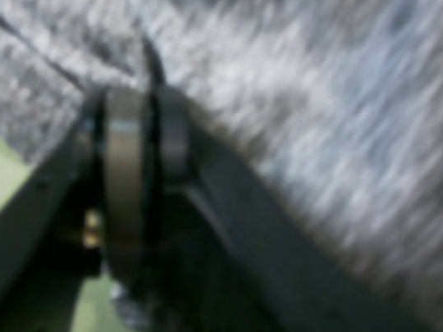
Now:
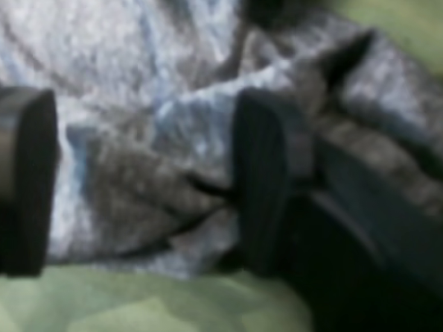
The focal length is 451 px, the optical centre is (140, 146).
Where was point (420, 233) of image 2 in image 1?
on the gripper
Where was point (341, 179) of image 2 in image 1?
on the gripper
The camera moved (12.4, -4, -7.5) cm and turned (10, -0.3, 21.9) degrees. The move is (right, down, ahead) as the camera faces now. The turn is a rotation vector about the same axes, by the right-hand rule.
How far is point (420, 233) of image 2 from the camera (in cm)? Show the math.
In image 1: it moves with the camera, so can't triangulate
Estimated depth: about 6.3 cm
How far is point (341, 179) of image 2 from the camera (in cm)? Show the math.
In image 1: it moves with the camera, so can't triangulate
Estimated depth: about 7.6 cm
